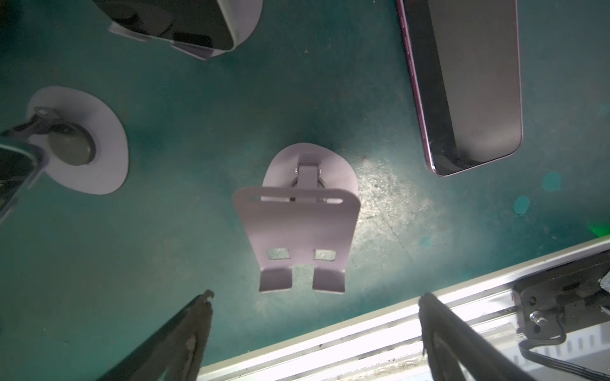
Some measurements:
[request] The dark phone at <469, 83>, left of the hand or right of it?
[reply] Right
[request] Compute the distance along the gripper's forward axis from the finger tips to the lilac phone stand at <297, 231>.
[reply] Roughly 2.8 centimetres
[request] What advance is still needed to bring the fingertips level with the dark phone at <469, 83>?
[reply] Roughly 11.0 centimetres
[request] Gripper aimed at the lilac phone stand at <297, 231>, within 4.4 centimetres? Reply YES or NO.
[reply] YES
